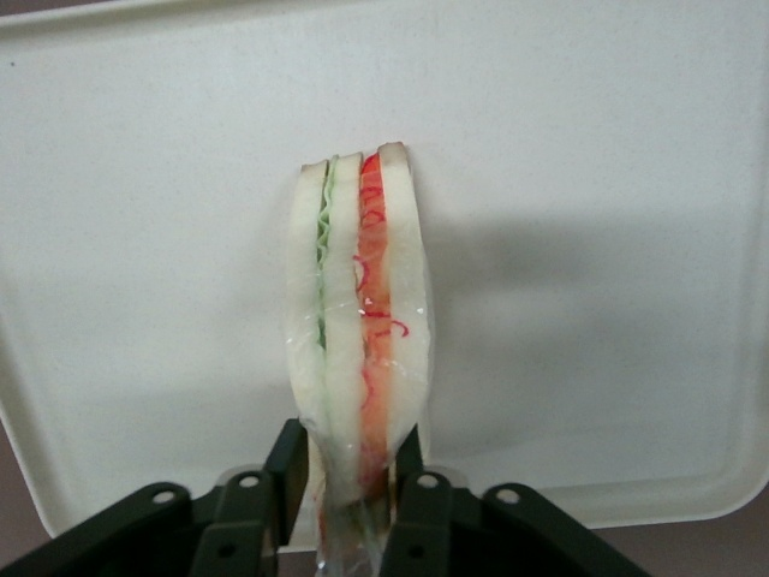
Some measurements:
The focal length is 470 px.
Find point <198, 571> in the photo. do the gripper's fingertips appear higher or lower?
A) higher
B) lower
A
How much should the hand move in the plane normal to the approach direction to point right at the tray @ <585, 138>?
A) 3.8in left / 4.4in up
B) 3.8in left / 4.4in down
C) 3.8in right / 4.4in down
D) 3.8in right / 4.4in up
D
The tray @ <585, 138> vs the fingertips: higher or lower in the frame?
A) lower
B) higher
B
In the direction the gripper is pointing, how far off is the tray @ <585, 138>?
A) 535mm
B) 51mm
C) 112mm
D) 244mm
B
